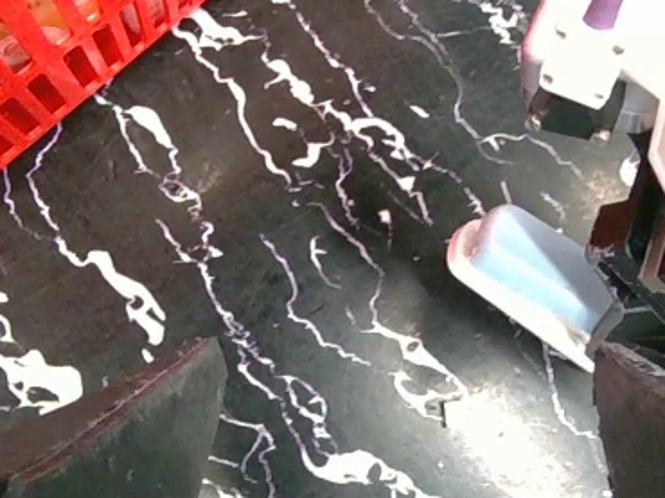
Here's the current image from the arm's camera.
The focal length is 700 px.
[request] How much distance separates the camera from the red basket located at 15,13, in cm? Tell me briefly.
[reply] Looking through the camera, the red basket located at 15,13 is about 24.6 cm away.
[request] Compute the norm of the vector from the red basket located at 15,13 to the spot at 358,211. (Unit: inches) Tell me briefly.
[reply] From the red basket located at 15,13 to the spot at 358,211 it is 6.6 in.
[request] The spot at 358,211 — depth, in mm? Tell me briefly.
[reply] The spot at 358,211 is at a depth of 350 mm.
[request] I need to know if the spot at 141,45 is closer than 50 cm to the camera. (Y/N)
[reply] Y.
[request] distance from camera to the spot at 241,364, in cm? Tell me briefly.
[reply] The spot at 241,364 has a depth from the camera of 33.1 cm.
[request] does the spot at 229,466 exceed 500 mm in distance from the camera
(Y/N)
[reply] N.
